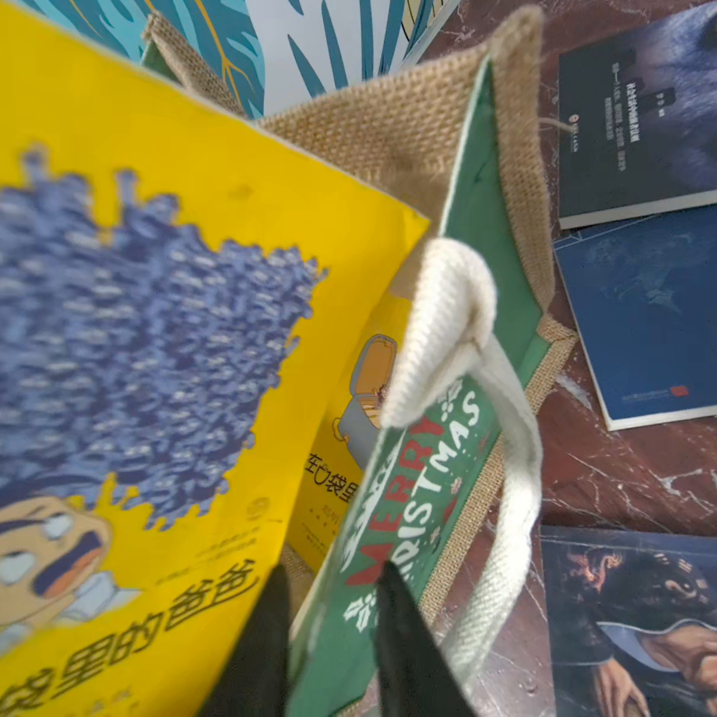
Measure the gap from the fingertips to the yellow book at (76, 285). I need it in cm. around 8.0 cm
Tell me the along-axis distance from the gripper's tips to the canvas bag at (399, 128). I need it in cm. around 6.8 cm
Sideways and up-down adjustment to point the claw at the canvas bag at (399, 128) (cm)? 1.8 cm to the right; 9.0 cm up
